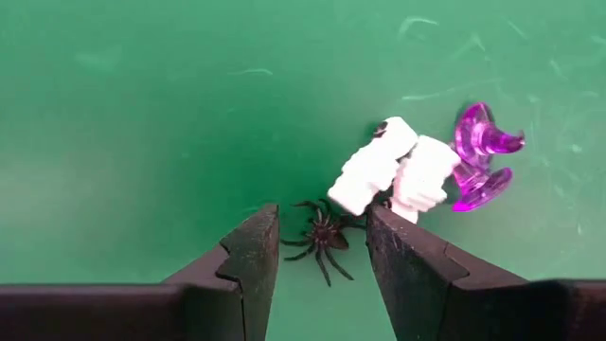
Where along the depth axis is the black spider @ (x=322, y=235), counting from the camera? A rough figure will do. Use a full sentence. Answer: The depth of the black spider @ (x=322, y=235) is 12 cm.
